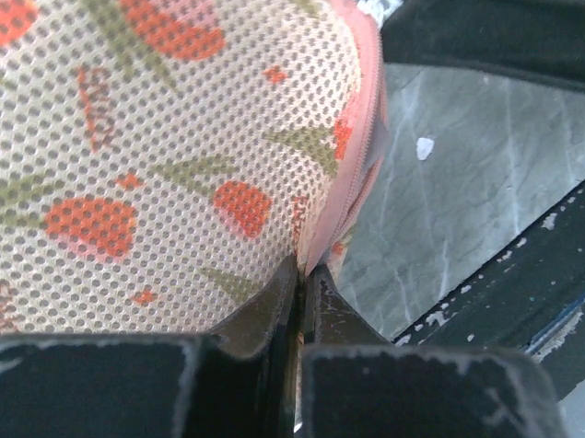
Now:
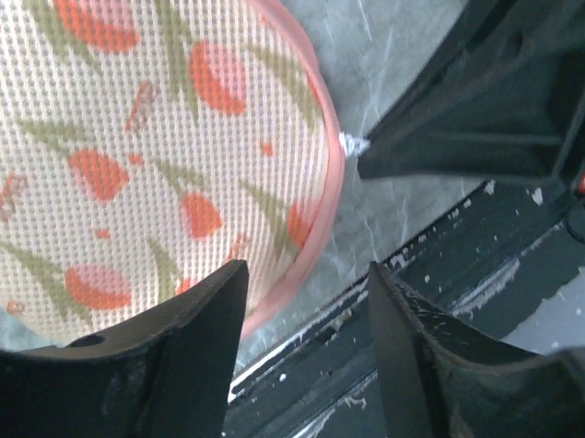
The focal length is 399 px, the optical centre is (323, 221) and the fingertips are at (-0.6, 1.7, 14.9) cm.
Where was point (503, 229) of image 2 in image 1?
[563, 272]
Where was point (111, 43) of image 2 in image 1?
out of view
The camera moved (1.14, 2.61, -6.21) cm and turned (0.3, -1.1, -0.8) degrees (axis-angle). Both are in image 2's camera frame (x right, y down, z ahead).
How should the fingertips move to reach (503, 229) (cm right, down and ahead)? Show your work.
Same point in image 1: (563, 272)
Lens distortion: small
With the camera's turn undone = (563, 272) rotated by (-0.3, 1.1, 0.8) degrees = (573, 278)
Disparity in x = 573 - 503 = 70 px
Pixels from centre = 573 - 323 = 250 px
Depth = (focal length · move right - pixels from centre · move ahead) / disparity = (399 · 1.14 - 250 · (-6.21)) / 70 = (454.86 - (-1552.5)) / 70 = 2007.36 / 70 = 28.7 cm
Right of the camera = (x - centre x) · depth / focal length = (503 - 323) · 28.7 / 399 = 12.9 cm
Down from the camera = (y - centre y) · depth / focal length = (229 - 221) · 28.7 / 399 = 0.6 cm
From the fingertips = (right, down, depth) - fingertips = (12.9, 0.6, 28.7) - (-0.6, 1.7, 14.9) = (13.5, -1.1, 13.8) cm
Between the fingers? no
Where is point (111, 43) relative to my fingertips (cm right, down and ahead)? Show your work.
Same point in image 1: out of view, so can't triangulate
Estimated depth ≈ 14.8 cm
Right of the camera ≈ -8.0 cm
Down from the camera ≈ -6.7 cm
From the fingertips = (right, down, depth) - fingertips = (-8.0, -6.7, 14.8) - (-0.6, 1.7, 14.9) = (-7.4, -8.4, -0.1) cm
Between the fingers? no
